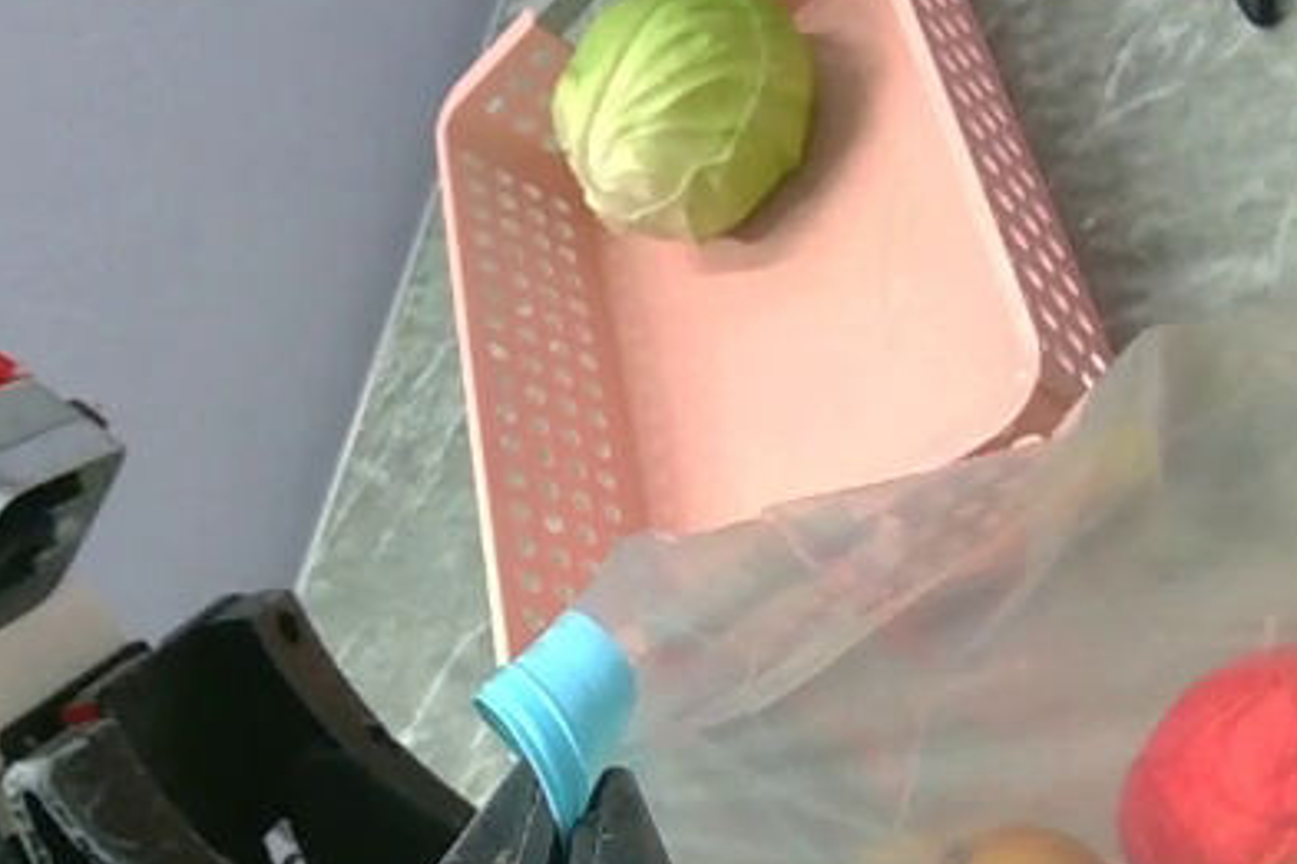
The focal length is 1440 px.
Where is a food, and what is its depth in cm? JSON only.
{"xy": [686, 94], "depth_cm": 50.4}
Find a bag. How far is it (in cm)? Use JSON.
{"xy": [1258, 799], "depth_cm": 23.3}
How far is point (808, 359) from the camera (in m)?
0.524
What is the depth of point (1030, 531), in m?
0.304
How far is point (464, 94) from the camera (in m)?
0.594
